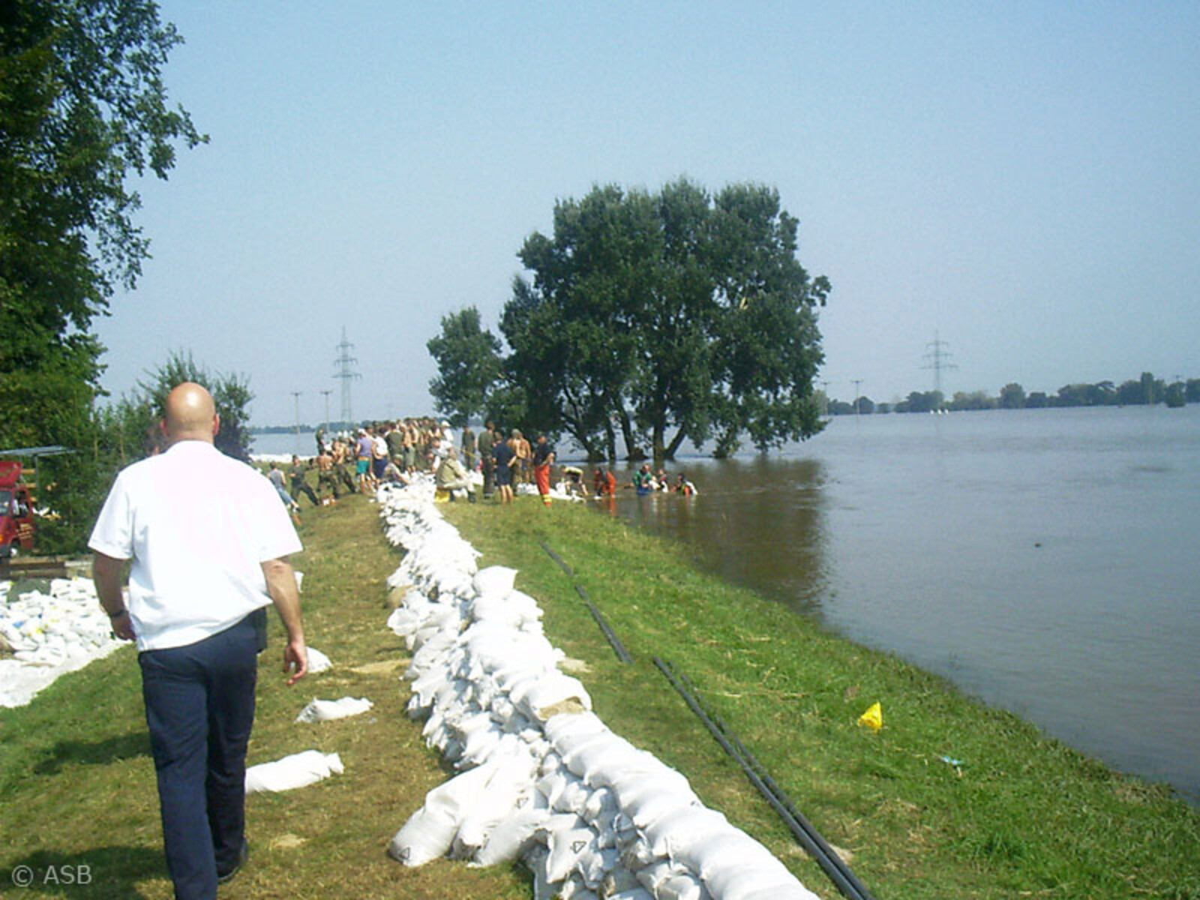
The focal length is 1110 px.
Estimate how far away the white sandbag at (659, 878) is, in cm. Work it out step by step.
Opposite edges: (669, 862), (645, 888)
Physical size ≈ 11.5 cm
Size in pixels = √((669 − 645)² + (888 − 862)²) = 35 px
Depth = focal length × physical size / size in pixels = 1110 × 11.5 / 35 = 364.7 cm
